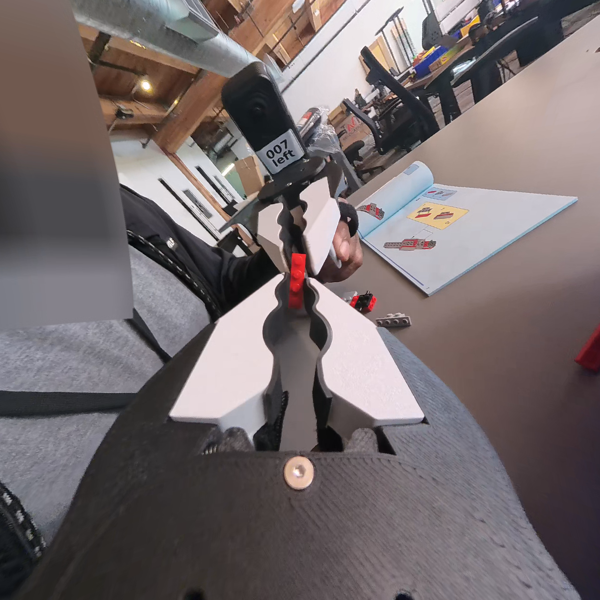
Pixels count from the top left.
Estimate, in the real 3D scene, the distance from the point at x=345, y=349 to the point at x=36, y=508. Roughly is fine.
0.21 m.
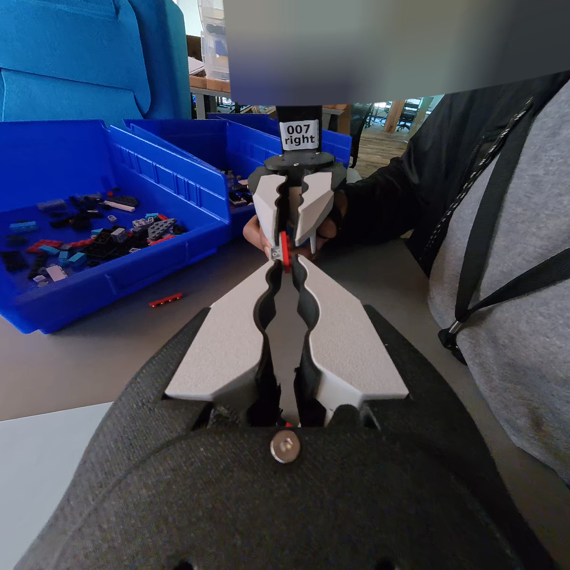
Estimate, in the real 3D scene, the distance from the point at x=262, y=223 to the point at x=474, y=173. Roughly is fine.
0.22 m.
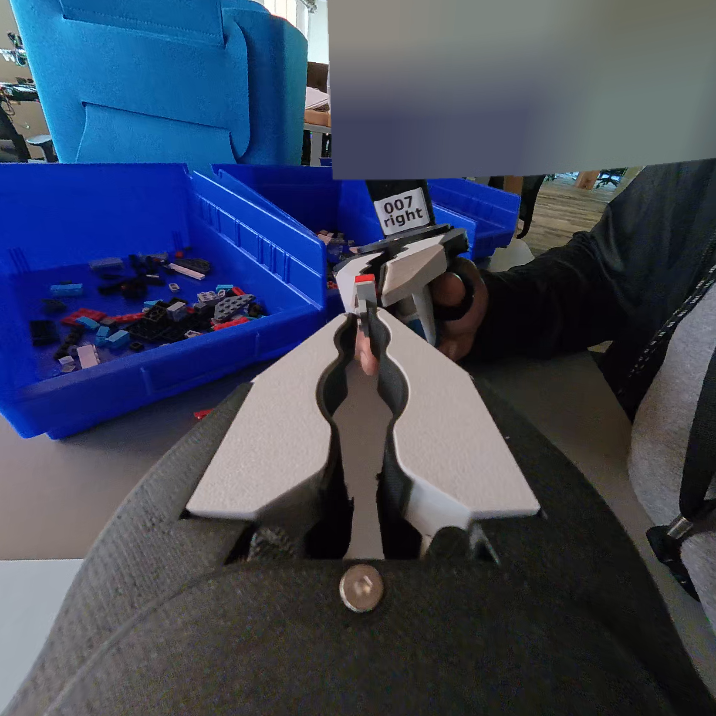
Estimate, in the real 3D scene, the distance from the point at x=646, y=359 to the point at x=413, y=346. Roughly is fine.
0.27 m.
